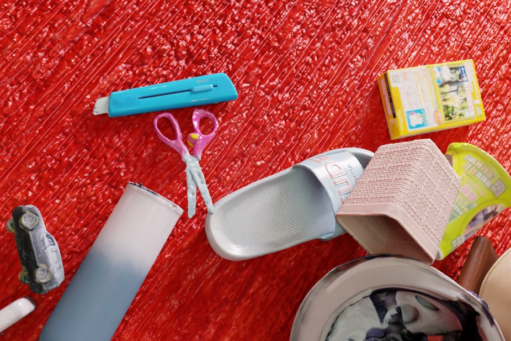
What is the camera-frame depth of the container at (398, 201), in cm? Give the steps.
Edge pixels: (419, 139), (380, 253)
Real span parallel to the image plane ~ 13.3 cm
Span in the image = sqrt((419 - 380)**2 + (253 - 139)**2) = 120 px
Focal length ~ 510 px
Distance from the camera = focal length * real span / span in the image = 510 * 13.3 / 120 = 56.5 cm
